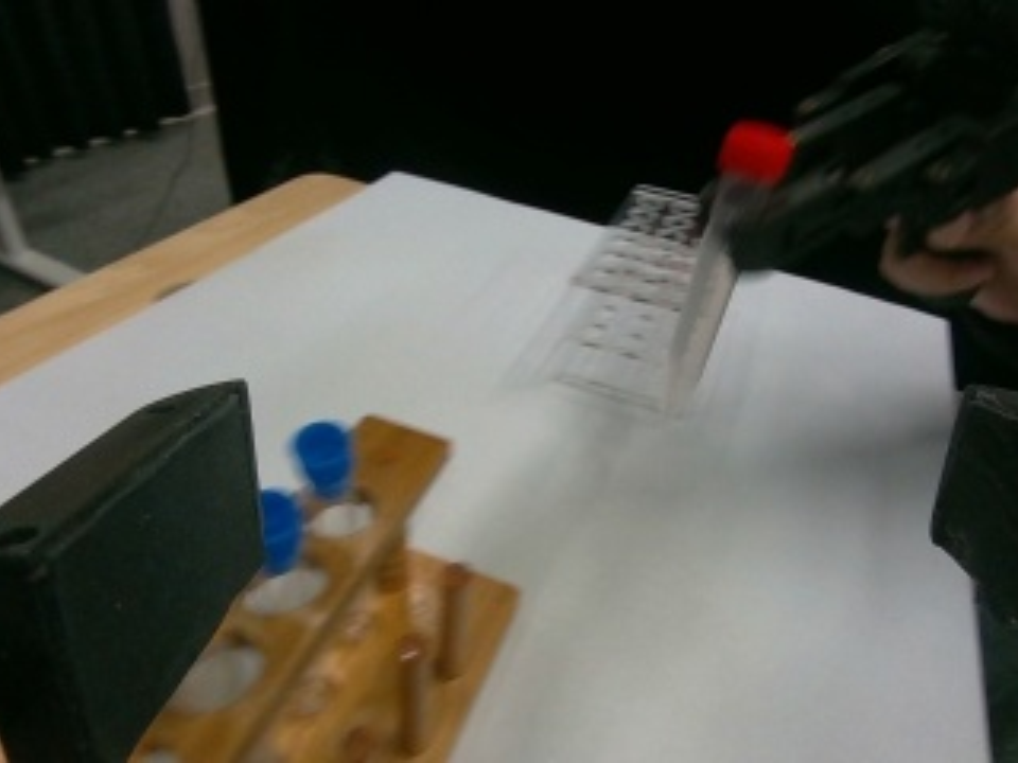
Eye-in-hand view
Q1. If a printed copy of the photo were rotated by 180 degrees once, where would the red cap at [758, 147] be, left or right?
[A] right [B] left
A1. [B]

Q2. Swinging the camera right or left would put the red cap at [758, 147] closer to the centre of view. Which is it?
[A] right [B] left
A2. [A]

